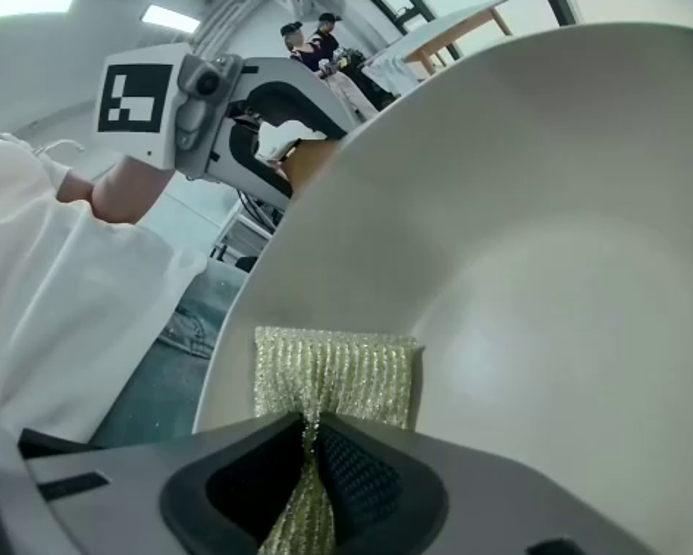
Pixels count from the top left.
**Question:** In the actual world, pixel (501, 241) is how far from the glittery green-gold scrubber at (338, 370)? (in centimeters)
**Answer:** 13.4 centimeters

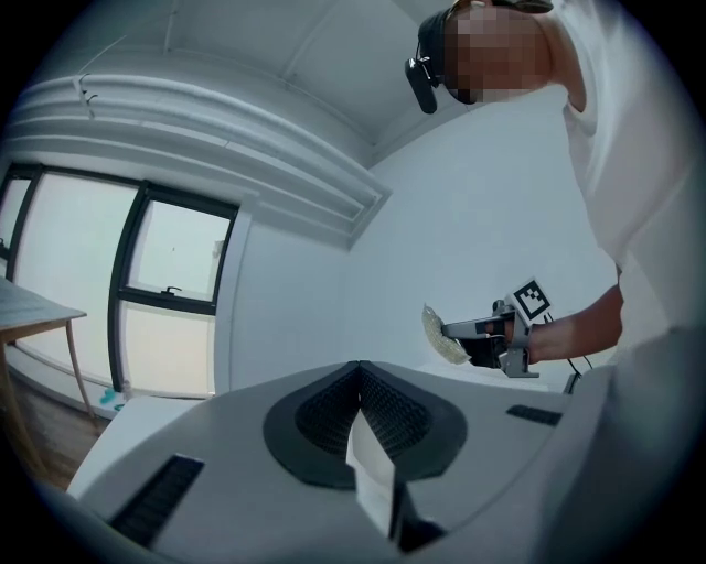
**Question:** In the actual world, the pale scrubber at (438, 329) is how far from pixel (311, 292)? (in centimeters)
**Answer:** 127.6 centimeters

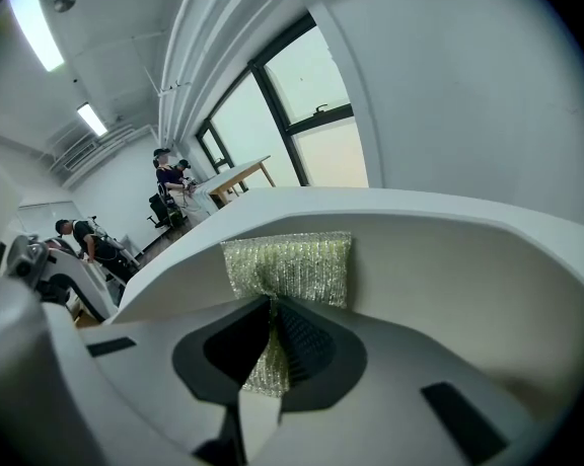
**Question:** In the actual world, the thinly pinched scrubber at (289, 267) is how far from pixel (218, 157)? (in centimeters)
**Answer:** 389.3 centimeters

